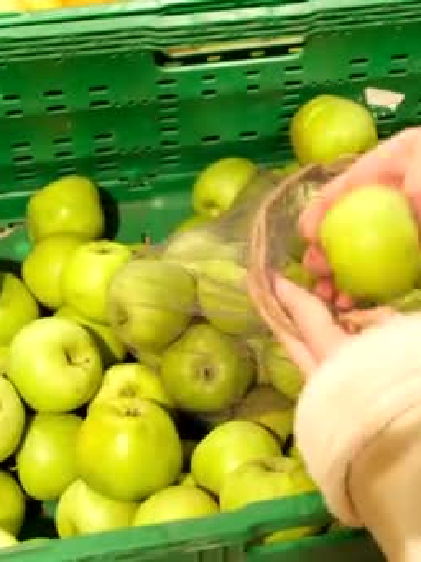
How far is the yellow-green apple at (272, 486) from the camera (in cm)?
97.4
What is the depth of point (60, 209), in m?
1.255
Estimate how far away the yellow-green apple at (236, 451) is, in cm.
104.5
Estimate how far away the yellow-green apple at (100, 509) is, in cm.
105.3
